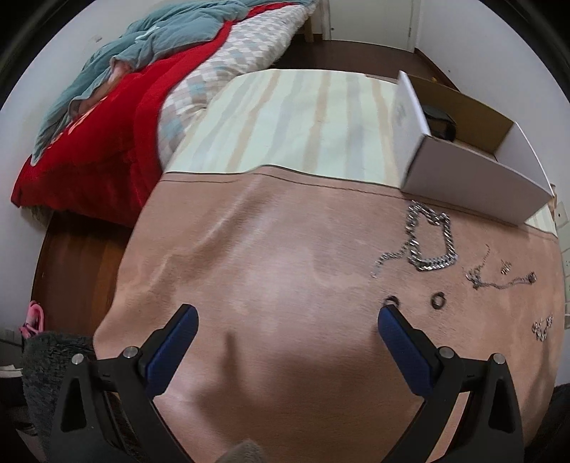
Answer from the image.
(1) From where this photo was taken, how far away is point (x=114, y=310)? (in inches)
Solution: 5.5
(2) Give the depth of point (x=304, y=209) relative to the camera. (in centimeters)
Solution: 17.7
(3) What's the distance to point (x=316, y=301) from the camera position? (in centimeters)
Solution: 14.9
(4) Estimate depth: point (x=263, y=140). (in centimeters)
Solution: 21.6
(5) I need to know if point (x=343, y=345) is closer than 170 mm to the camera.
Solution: Yes
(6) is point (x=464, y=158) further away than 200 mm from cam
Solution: No
